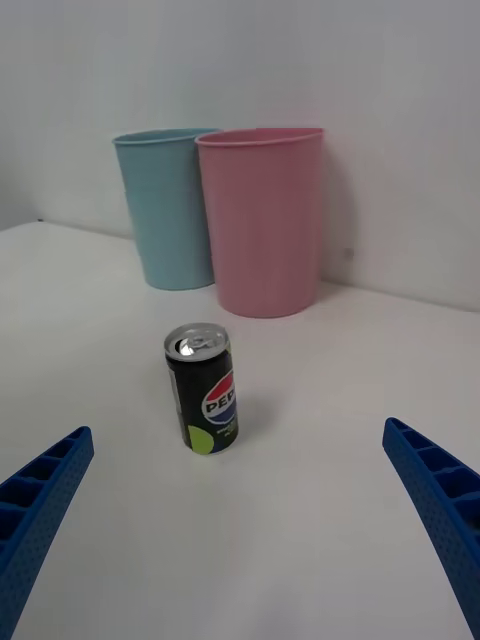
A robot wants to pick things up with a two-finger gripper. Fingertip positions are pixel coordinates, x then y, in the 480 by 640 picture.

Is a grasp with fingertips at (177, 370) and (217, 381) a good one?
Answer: No

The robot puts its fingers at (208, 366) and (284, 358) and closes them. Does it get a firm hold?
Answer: No

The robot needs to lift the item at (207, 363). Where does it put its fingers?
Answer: [[156, 378], [244, 364]]

